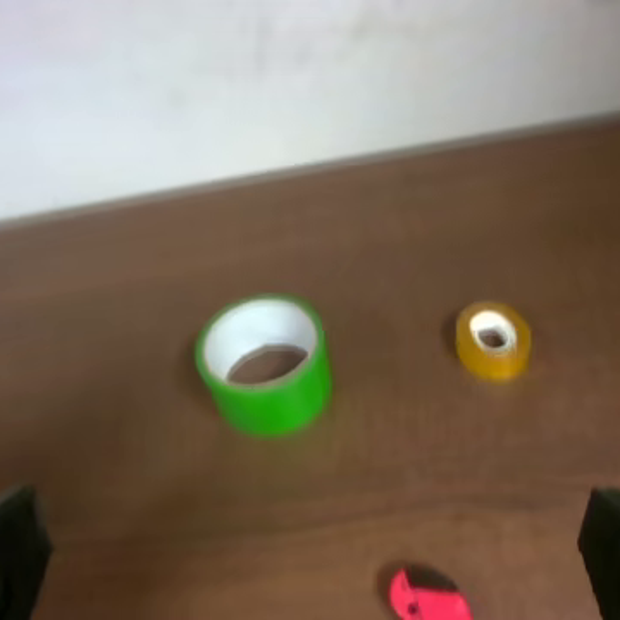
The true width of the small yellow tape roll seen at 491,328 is 5.0 centimetres.
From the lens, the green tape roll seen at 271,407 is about 36.9 centimetres away.
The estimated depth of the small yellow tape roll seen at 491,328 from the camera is 41.8 centimetres.
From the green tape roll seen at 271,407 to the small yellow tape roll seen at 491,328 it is 17.6 centimetres.
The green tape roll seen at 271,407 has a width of 8.3 centimetres.
